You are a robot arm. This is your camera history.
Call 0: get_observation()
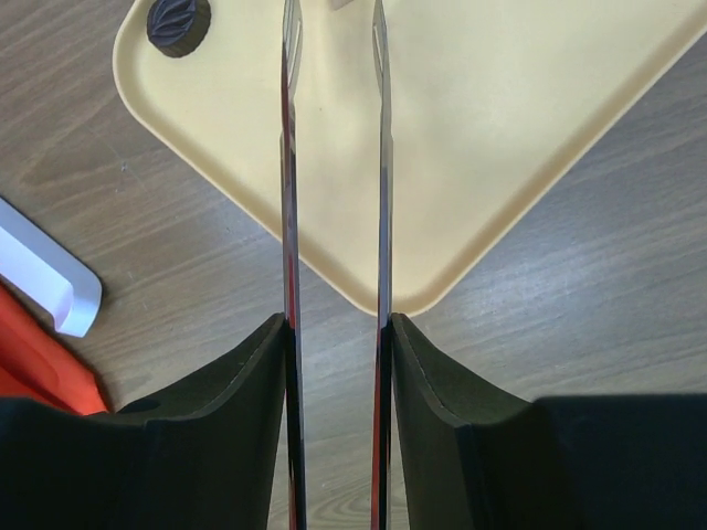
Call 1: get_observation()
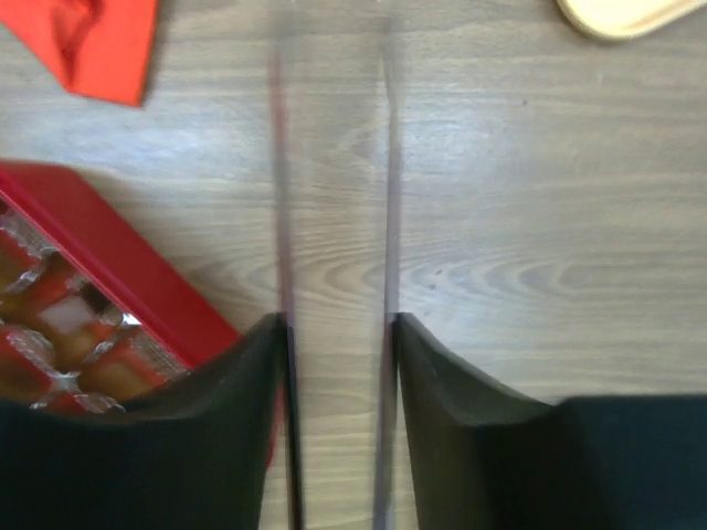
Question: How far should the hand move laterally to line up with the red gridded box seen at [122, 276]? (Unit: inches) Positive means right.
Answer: -3.6

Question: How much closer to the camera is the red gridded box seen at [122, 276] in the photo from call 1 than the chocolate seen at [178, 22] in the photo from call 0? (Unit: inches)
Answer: 1.4

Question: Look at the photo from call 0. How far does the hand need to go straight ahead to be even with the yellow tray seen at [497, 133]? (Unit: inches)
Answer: 4.5

